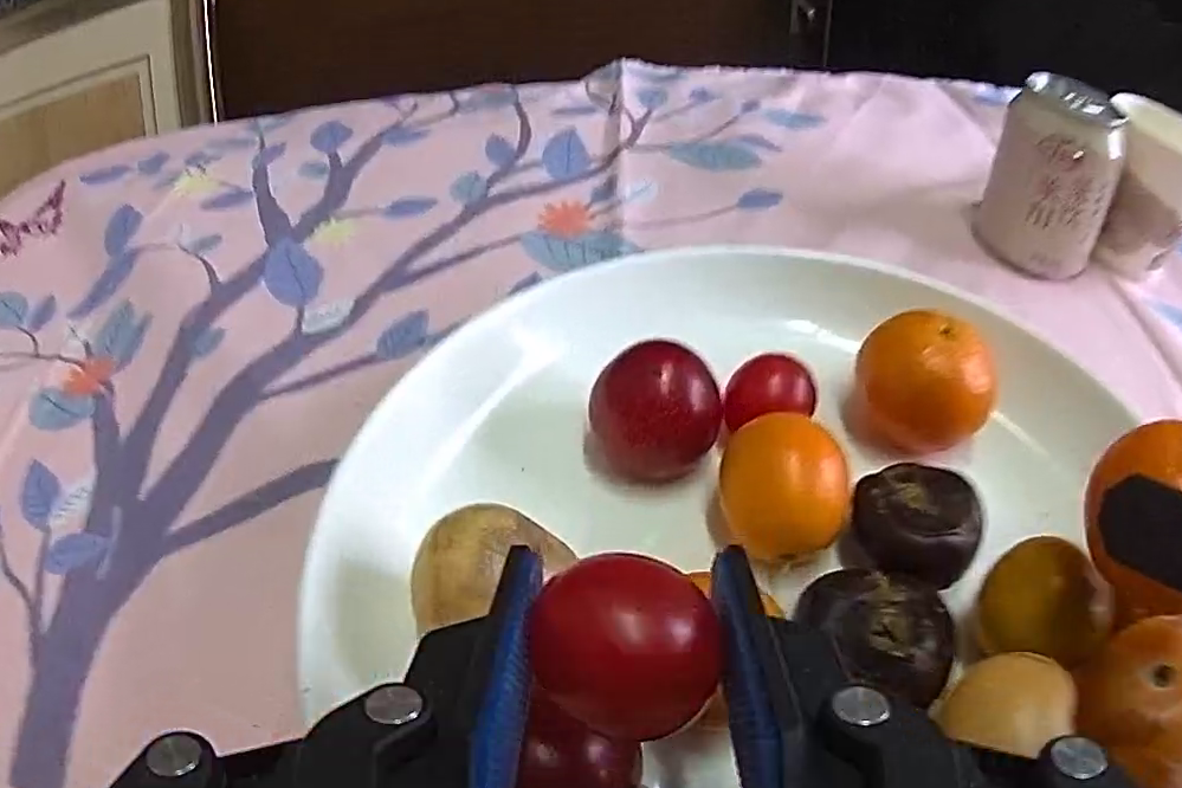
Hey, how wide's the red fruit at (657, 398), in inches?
1.5 in.
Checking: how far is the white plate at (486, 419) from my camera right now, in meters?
0.214 m.
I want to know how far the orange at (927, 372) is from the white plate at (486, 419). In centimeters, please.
13.3 cm.
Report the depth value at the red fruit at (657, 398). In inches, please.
7.9 in.
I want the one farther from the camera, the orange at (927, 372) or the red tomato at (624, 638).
The orange.
